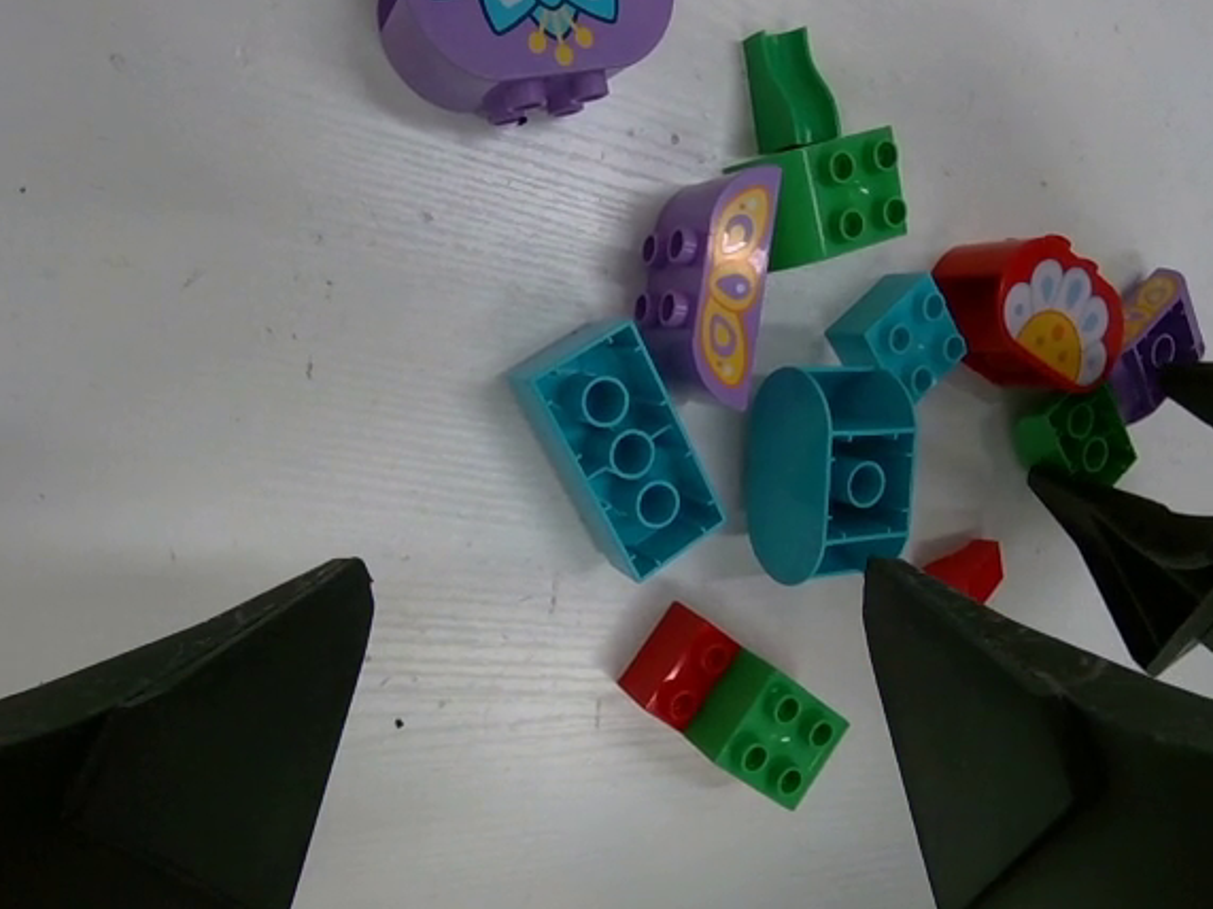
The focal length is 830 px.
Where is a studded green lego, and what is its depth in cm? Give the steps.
Location: (842, 202)
Endpoints: (809, 146), (836, 256)
Size in the image = sqrt((836 - 809)^2 + (256 - 146)^2) = 113 px
Physical size: about 3.1 cm
Depth = focal length * physical size / size in the image = 830 * 3.1 / 113 = 22.8 cm
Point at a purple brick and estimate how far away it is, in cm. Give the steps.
Location: (706, 251)
Endpoints: (687, 384), (716, 180)
Size in the image = sqrt((716 - 687)^2 + (384 - 180)^2) = 206 px
Physical size: about 5.2 cm
Depth = focal length * physical size / size in the image = 830 * 5.2 / 206 = 21.0 cm
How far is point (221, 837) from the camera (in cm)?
9.9
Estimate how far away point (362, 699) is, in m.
0.220
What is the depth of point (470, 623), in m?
0.230
